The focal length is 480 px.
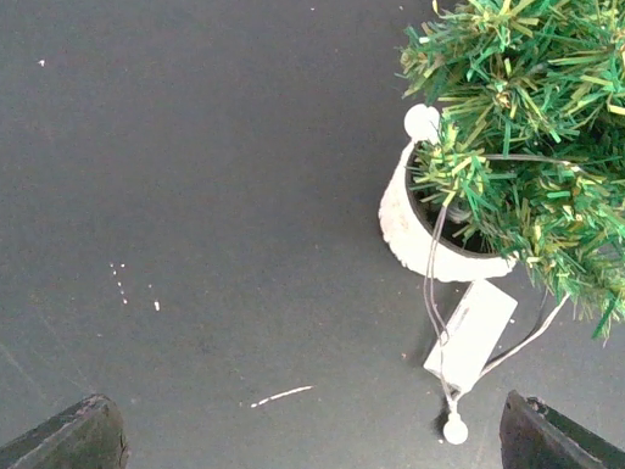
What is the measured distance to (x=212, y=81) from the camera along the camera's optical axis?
0.38 meters

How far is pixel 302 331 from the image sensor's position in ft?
1.08

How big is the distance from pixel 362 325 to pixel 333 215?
86mm

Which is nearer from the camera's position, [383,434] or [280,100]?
[383,434]

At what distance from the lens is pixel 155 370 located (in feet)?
0.99

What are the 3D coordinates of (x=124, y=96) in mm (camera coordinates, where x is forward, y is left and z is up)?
(364, 141, 104)

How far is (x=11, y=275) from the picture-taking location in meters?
0.31

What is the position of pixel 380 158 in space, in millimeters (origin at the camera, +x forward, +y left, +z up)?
(391, -55, 61)

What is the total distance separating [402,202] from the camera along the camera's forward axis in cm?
31.9

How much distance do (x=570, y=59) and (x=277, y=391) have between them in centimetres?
25.1

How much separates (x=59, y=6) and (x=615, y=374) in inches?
20.59

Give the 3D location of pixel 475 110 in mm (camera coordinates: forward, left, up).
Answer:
(174, -59, 45)

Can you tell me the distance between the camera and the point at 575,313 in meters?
0.38

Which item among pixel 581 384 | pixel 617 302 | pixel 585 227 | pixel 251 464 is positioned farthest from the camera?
pixel 581 384

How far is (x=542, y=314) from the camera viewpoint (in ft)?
1.22

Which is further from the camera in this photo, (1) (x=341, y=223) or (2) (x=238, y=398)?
(1) (x=341, y=223)

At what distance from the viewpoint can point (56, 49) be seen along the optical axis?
1.204 ft

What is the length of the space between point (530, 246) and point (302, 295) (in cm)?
18.3

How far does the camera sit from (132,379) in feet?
0.98

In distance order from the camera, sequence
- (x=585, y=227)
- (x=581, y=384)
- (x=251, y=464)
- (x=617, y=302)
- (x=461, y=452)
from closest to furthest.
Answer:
(x=585, y=227), (x=617, y=302), (x=251, y=464), (x=461, y=452), (x=581, y=384)

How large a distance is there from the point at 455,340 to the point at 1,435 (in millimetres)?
296

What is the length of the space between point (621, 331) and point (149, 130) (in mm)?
404

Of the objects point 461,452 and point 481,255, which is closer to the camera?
point 481,255
